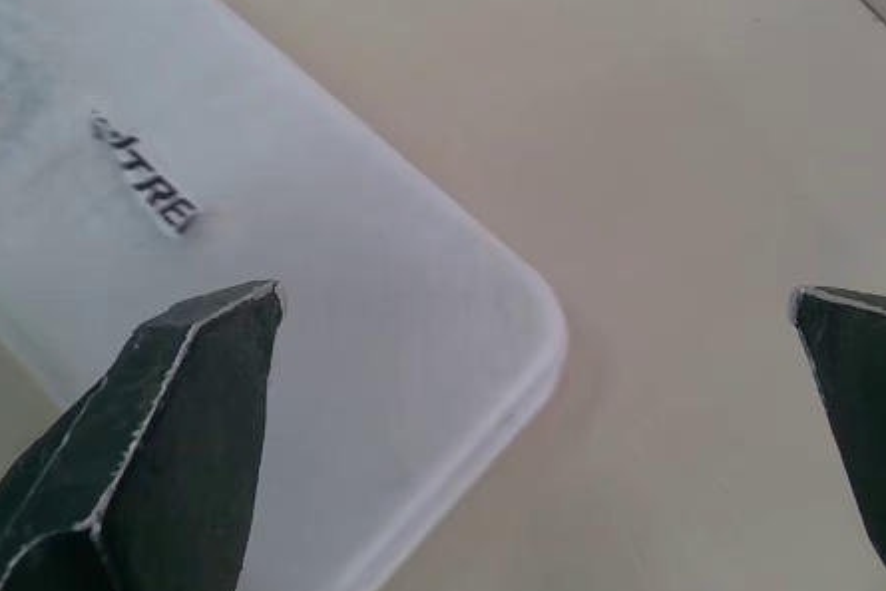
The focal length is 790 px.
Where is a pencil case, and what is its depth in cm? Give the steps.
Position in the image: (152, 263)
Opposite edges: (30, 368), (316, 82)
Span in the image = √((316 − 30)² + (368 − 82)²) = 404 px
True span ≈ 9.8 cm
Depth = focal length × true span / span in the image = 790 × 9.8 / 404 = 19.2 cm
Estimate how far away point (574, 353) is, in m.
0.182
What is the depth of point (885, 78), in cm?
22.6
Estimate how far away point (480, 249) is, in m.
0.191
